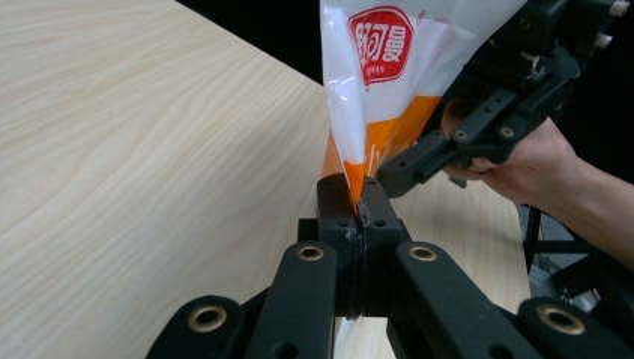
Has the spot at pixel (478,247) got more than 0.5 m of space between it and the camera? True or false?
false

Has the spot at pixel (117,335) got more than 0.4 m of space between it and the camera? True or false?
false

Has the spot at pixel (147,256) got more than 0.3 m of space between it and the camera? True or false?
false

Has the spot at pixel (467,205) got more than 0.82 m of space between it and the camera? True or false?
false

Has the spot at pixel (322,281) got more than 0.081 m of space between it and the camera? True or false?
false

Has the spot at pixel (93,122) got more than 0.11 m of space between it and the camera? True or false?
true

